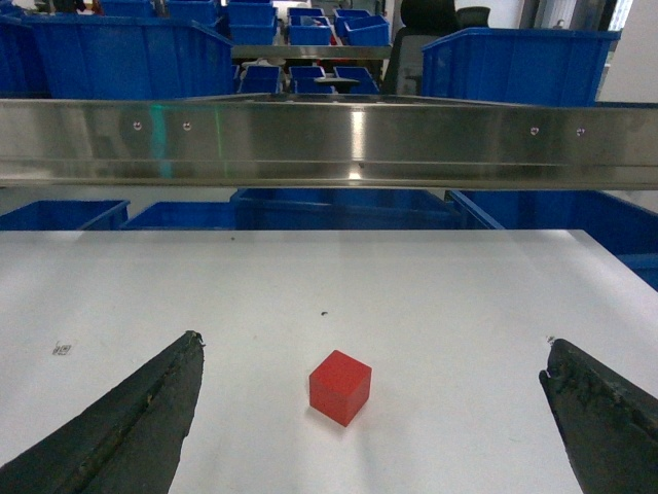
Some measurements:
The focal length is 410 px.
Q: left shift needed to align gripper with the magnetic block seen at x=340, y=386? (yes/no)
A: yes
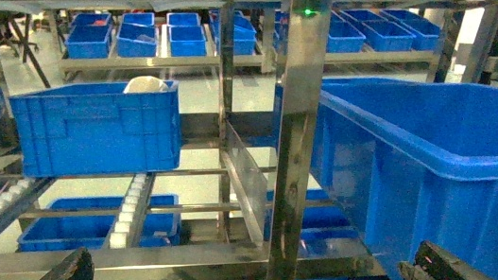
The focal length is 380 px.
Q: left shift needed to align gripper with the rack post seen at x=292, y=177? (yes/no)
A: no
